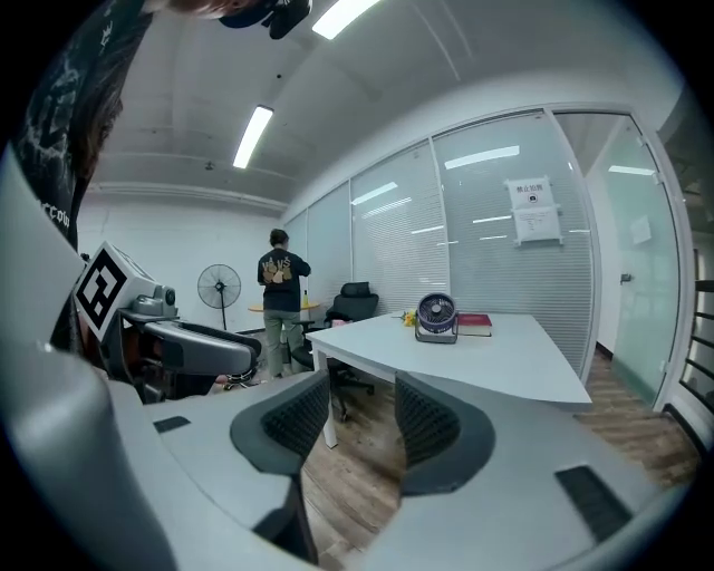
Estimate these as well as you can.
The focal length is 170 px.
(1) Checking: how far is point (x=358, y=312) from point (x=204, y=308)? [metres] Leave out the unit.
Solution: 3.17
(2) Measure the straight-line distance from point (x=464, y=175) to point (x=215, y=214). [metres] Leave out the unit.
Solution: 4.28
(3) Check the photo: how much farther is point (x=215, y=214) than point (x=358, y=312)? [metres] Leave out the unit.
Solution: 1.04
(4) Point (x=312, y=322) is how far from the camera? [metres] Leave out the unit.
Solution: 1.58
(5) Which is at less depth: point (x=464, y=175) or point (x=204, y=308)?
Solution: point (x=464, y=175)
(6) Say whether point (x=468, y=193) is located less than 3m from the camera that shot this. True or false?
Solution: True.
